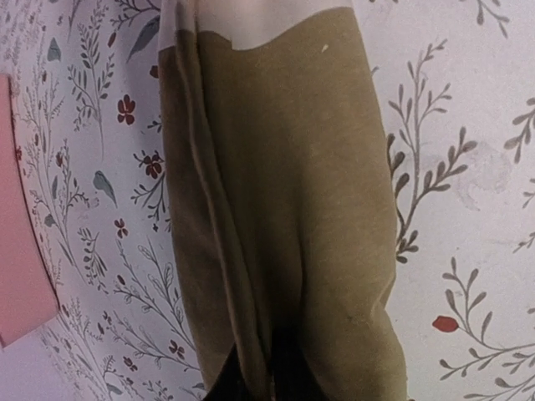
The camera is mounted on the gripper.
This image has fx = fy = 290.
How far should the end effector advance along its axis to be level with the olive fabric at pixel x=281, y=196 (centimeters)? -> 2.2 centimeters.
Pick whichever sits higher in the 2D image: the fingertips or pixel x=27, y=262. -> Pixel x=27, y=262.
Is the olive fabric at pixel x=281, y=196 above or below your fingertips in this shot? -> Above.
